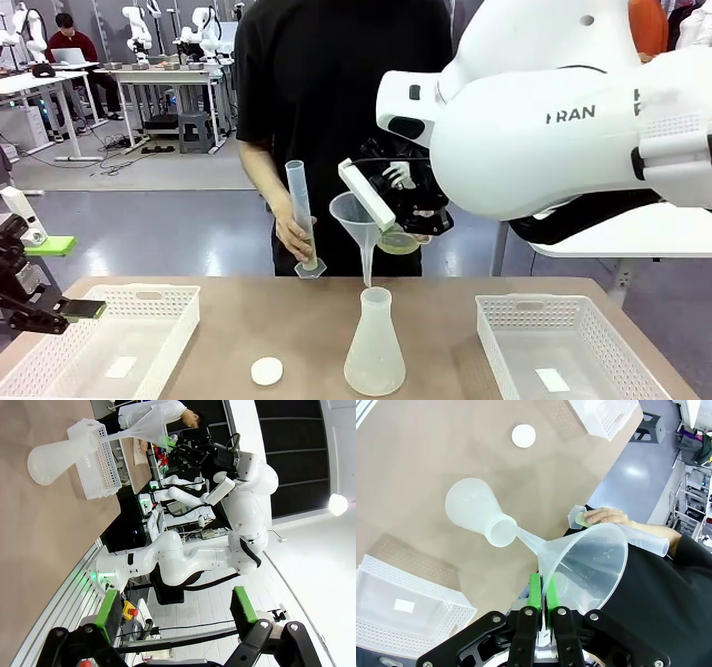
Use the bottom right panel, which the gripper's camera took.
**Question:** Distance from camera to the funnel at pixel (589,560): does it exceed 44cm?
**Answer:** No.

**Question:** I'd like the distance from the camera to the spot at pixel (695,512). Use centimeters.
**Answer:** About 429.9cm.

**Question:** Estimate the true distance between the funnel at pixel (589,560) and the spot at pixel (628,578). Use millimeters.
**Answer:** About 336mm.

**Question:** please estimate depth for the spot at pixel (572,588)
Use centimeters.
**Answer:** About 18.3cm.

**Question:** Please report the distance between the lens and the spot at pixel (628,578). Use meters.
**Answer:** About 0.453m.

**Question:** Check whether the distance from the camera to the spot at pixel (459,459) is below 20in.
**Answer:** Yes.

